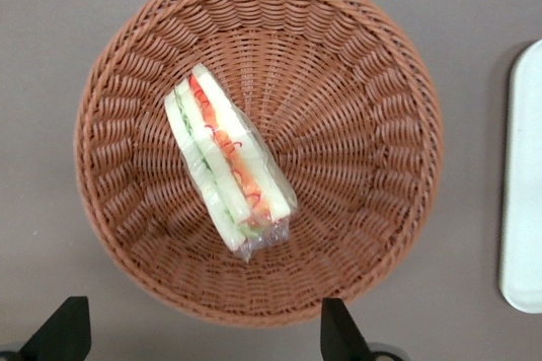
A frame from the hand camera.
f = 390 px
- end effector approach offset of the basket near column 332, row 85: 7.5 inches.
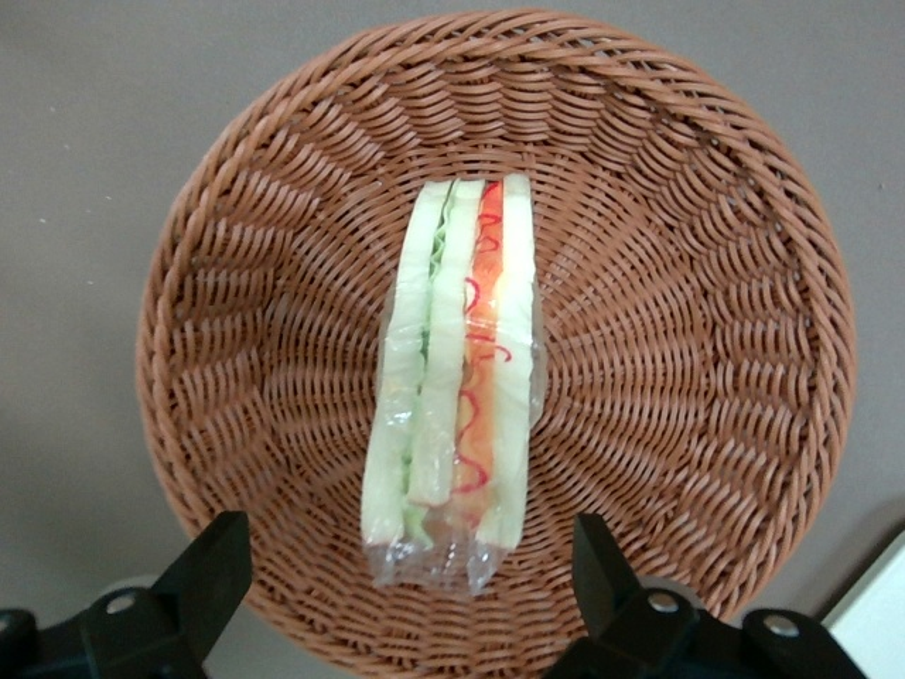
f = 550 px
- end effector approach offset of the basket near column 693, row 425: 4.1 inches.
